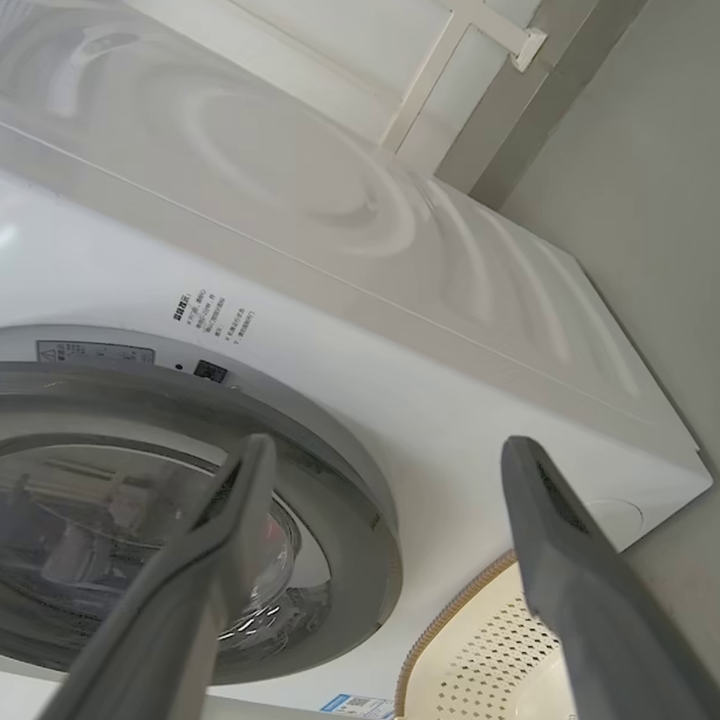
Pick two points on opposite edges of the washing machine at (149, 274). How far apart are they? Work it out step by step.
Actual size ~ 63.8 cm
Endpoints: (47, 667), (208, 51)
Size in pixels = sqrt((208 - 47)**2 + (667 - 51)**2) = 637 px
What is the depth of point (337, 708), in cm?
75.5
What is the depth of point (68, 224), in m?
0.319
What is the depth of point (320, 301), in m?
0.370
